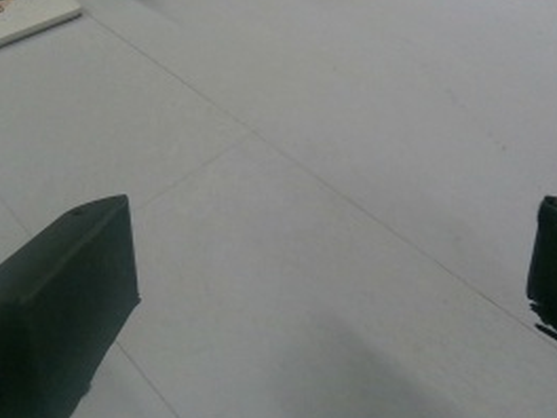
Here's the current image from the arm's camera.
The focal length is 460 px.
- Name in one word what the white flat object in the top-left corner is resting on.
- Surface
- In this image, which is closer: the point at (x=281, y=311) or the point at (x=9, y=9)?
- the point at (x=281, y=311)
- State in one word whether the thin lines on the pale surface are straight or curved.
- Straight
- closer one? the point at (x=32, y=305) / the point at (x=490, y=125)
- the point at (x=32, y=305)
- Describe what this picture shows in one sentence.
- Two dark gripper fingers are held over a pale, mostly empty surface crossed by thin lines, with the corner of a white flat object at the upper left.
